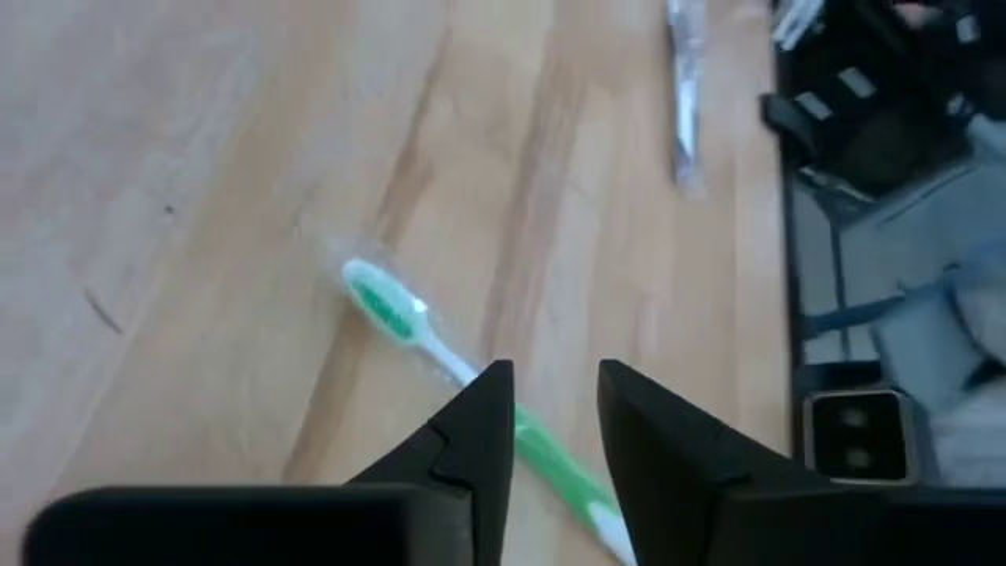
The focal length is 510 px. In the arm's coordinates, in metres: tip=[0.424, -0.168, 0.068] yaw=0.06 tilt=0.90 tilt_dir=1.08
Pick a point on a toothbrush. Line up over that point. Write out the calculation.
Toothbrush: at (396, 312)
Where the gripper would land: (422, 414)
Error right in the picture ≈ -0.017 m
Error up in the picture ≈ 0.027 m
Picture right, in the arm's axes = (cos(yaw), sin(yaw)) = (cos(0.06), sin(0.06)) = (0.998, 0.060)
Picture up, in the arm's axes = (-sin(yaw), cos(yaw)) = (-0.060, 0.998)
Move = error right × picture right + error up × picture up = -0.017 × (0.998, 0.060) + 0.027 × (-0.060, 0.998) = (-0.019, 0.026) m
Goal = tip + move = (0.424, -0.168) + (-0.019, 0.026) = (0.405, -0.142) m
Distance to move = √((-0.019)² + 0.026²) = 0.032 m
Lined up before moving (within 0.02 m)? 0.032 ≥ 0.02, so no
